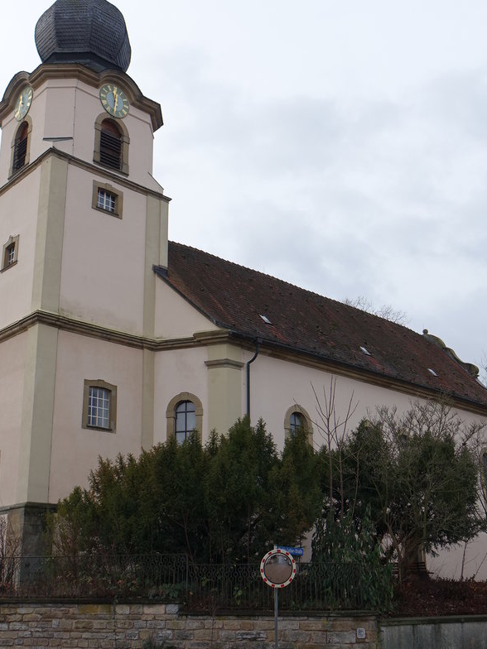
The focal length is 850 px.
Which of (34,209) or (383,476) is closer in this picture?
(383,476)

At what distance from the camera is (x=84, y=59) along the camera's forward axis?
24.9 meters

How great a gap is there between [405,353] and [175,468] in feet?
58.3

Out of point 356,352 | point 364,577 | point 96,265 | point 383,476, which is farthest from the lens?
point 356,352

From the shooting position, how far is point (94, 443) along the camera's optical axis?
2098 cm

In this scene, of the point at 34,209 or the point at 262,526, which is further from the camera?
the point at 34,209

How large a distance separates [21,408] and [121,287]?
448 cm

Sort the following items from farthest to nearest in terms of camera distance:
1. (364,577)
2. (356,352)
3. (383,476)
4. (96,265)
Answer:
1. (356,352)
2. (96,265)
3. (383,476)
4. (364,577)

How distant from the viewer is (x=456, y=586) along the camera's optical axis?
792 inches

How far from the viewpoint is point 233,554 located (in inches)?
615

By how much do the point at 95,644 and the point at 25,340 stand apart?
9.08 meters

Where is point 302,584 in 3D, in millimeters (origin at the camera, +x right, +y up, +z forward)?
(994, -4370, 14329)

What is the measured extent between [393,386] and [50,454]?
12.0m

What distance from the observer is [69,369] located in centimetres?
2102

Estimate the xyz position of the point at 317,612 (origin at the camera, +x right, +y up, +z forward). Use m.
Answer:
(1.19, -4.64, 13.68)

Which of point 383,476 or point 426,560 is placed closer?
point 383,476

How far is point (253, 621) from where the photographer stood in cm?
1380

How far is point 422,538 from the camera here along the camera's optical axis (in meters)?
19.1

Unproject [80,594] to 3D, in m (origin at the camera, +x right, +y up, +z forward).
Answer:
(-2.87, -4.78, 14.92)

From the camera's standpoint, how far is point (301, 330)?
1032 inches

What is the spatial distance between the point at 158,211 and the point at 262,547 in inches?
481

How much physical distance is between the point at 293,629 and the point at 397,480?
237 inches

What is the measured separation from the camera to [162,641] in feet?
46.0
